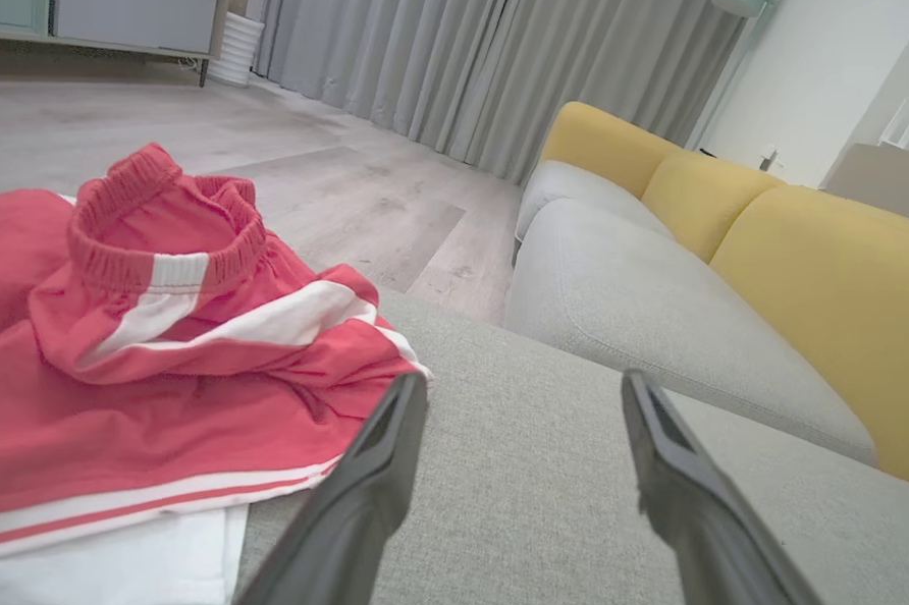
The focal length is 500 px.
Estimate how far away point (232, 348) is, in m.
0.21
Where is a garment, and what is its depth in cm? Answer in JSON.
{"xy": [72, 366], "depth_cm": 16.8}
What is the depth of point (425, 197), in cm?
229.7
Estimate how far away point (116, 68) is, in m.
2.13
